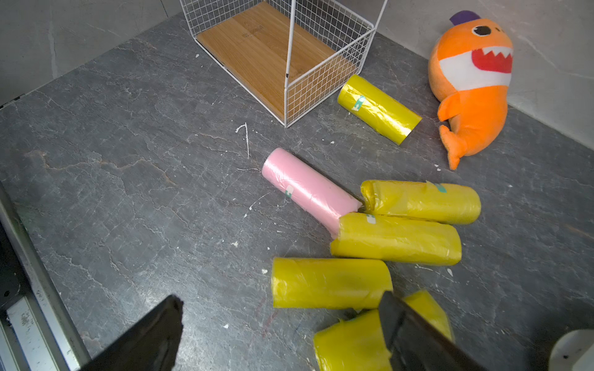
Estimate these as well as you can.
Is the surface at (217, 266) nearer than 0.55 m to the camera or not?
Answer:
yes
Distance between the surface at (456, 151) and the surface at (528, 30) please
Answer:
about 0.237 m
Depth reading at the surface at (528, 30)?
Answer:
about 0.340 m
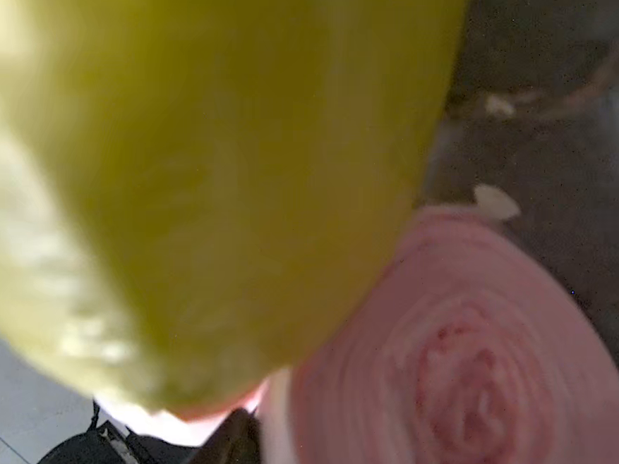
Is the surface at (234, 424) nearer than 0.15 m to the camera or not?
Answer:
yes
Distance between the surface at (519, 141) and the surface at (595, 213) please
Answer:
about 0.013 m
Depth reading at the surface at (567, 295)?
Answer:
about 0.067 m
